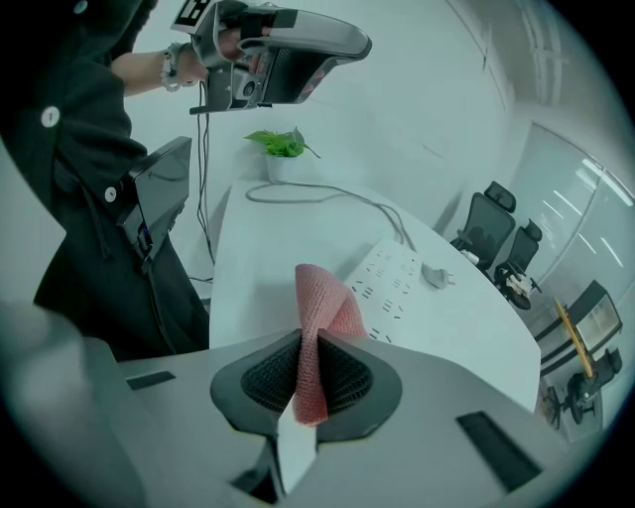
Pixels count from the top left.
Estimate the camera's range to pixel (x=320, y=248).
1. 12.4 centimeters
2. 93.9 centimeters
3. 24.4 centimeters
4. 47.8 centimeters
3
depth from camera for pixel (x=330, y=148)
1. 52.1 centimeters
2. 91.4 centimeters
1
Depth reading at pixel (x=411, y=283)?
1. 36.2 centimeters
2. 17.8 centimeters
2
